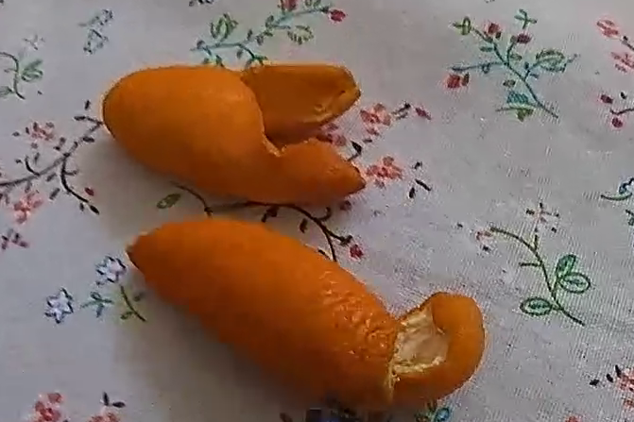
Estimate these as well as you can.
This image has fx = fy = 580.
[request] depth from camera for the curled orange peel at (264,291)
1) 59 millimeters 2) 129 millimeters
[reply] 2) 129 millimeters
[request] For my lab report, what is the width of the curled orange peel at (264,291)?
1) 53 millimeters 2) 94 millimeters 3) 17 millimeters 4) 30 millimeters
[reply] 4) 30 millimeters
